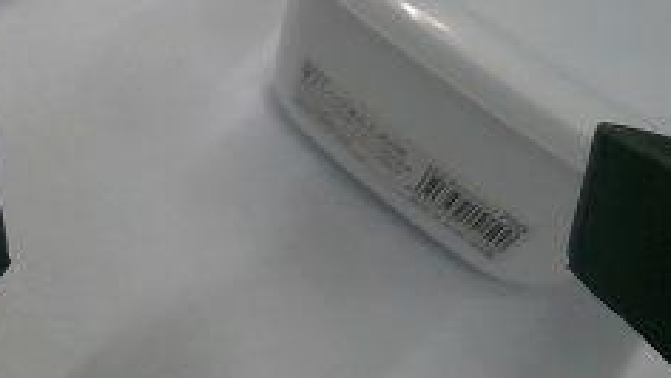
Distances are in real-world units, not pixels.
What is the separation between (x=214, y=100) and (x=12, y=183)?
6.3cm

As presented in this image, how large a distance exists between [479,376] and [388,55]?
0.081 metres

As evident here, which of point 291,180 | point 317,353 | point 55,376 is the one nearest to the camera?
point 55,376

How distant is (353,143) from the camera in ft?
0.552

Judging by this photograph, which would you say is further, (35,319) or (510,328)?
(510,328)

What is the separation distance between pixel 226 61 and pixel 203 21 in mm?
19

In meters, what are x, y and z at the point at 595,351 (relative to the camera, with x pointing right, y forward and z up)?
(0.066, 0.172, -0.041)

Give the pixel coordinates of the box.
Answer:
(553, 32)

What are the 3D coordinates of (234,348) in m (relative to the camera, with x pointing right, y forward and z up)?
(-0.024, 0.144, -0.037)

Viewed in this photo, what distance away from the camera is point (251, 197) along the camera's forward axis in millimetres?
168

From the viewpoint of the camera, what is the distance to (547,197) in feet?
0.477

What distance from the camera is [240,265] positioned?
15.6 centimetres

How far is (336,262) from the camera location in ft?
0.541

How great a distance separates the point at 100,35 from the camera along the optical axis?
18.5 centimetres

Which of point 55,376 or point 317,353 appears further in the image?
point 317,353

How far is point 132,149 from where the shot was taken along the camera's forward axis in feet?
0.543

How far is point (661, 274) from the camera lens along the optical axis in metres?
0.084

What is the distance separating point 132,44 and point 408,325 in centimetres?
11.7
